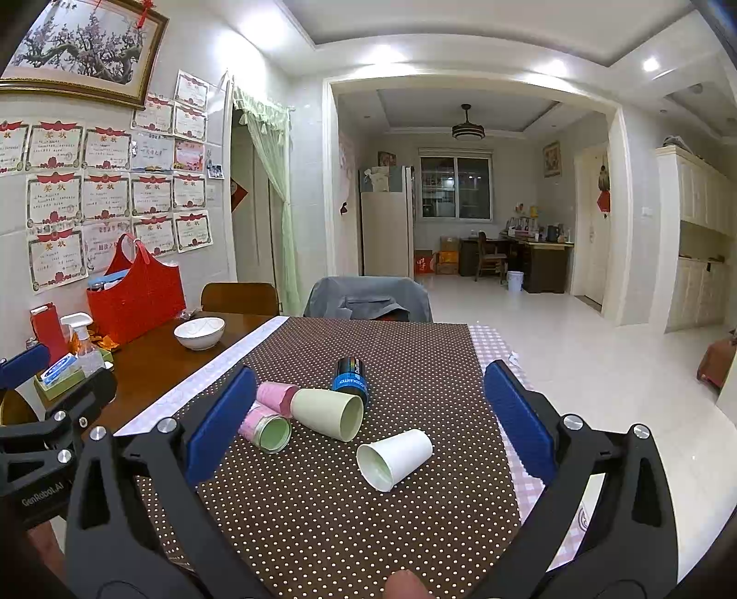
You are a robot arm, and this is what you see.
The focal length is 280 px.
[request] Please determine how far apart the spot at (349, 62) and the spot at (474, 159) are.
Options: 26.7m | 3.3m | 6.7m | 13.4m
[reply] 3.3m
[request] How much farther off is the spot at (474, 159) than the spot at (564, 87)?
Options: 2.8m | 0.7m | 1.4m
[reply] 2.8m
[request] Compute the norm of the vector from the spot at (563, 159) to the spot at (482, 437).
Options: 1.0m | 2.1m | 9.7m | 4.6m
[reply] 4.6m
